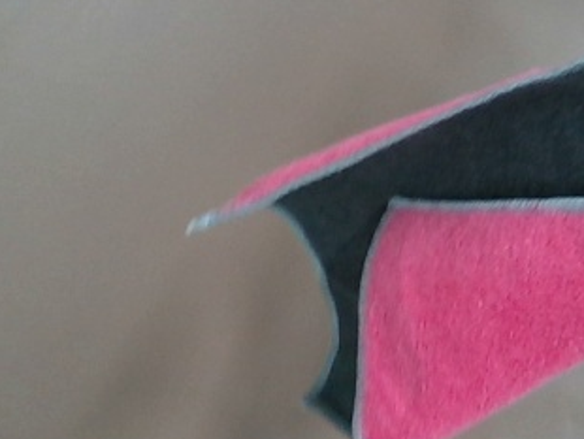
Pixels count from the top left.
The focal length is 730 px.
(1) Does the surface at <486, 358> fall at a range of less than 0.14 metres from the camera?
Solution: No
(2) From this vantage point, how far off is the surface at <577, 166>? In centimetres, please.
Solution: The camera is 24.9 centimetres from the surface at <577, 166>.
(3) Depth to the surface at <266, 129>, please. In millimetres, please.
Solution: That's 694 millimetres.
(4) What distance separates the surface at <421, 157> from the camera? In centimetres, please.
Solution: Its depth is about 28.2 centimetres.
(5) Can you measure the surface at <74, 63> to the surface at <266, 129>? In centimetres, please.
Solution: I get 18.0 centimetres.
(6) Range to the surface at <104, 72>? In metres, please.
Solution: Approximately 0.608 metres.
